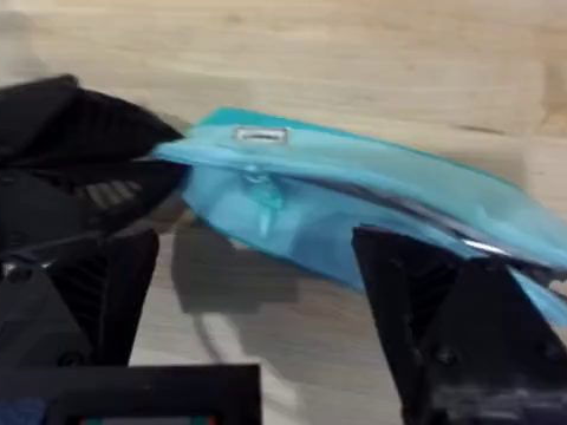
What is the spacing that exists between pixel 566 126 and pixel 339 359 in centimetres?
20.2

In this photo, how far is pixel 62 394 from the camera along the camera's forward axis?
9.3 centimetres

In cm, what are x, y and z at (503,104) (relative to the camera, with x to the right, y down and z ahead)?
(13.6, -6.7, 27.8)

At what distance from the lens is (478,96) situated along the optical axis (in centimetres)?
27.9

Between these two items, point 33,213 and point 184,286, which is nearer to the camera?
point 33,213

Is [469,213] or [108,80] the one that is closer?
[469,213]

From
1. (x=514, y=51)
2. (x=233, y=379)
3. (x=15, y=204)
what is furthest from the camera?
(x=514, y=51)

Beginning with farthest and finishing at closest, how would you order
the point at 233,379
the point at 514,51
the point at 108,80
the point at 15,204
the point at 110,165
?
the point at 108,80 → the point at 514,51 → the point at 110,165 → the point at 15,204 → the point at 233,379

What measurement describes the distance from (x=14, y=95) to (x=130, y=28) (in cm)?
12.1

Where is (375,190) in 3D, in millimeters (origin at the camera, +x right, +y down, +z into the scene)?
(44, -11, 211)

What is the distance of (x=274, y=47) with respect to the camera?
0.947 ft

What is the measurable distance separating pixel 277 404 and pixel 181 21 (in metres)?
0.271

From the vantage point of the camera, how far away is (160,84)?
29.6 cm

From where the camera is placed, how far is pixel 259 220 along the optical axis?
0.242m

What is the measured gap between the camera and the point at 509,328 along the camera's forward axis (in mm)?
113

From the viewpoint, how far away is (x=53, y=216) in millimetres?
193

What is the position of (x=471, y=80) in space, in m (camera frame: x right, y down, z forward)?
(0.118, -0.083, 0.279)

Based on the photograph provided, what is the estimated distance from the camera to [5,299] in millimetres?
125

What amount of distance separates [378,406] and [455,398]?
0.210 metres

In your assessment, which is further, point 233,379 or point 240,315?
point 240,315

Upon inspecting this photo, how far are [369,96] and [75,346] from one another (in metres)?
0.233

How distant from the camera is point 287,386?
0.294 m

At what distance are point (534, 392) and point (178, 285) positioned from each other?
9.36 inches
